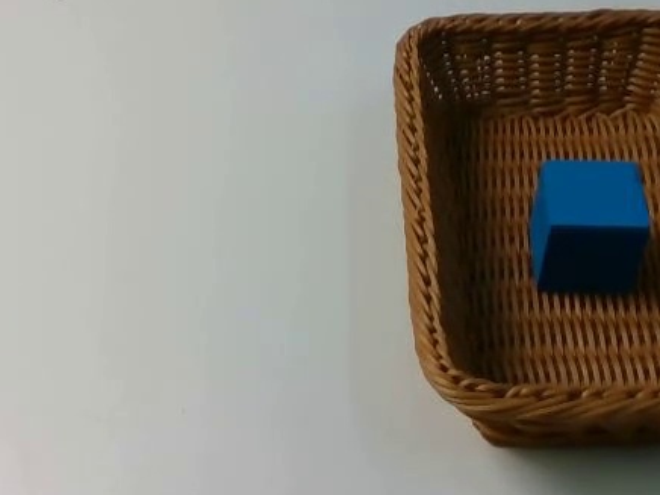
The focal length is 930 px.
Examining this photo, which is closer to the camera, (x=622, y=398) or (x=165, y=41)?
(x=622, y=398)

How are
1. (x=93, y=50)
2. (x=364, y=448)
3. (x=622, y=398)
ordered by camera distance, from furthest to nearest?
(x=93, y=50) > (x=364, y=448) > (x=622, y=398)

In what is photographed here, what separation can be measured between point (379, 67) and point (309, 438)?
1.016 feet

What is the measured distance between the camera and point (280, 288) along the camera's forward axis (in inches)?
20.69

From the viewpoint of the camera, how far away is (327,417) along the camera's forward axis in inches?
18.29

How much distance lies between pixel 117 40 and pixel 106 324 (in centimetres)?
27.4

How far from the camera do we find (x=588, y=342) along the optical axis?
1.558 ft

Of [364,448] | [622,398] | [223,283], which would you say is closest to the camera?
[622,398]

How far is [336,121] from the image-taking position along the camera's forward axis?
0.626 m

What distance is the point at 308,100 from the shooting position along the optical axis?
645 mm

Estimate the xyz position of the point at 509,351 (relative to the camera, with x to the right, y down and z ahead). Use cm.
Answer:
(9.2, 5.4, 47.3)

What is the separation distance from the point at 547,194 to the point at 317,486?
188mm

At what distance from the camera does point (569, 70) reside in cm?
59.7

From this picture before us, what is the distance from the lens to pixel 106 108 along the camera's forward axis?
647 mm

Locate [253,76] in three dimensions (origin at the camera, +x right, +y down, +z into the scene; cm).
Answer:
(-5.4, -12.0, 66.5)

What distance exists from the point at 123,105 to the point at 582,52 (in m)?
0.306

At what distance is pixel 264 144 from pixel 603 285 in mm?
242

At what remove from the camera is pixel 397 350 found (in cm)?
49.1

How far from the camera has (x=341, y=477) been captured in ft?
1.445

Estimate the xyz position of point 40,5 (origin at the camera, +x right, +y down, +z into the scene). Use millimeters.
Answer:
(-222, -185, 739)

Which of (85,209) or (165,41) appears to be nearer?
(85,209)

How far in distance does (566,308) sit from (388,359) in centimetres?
10.0
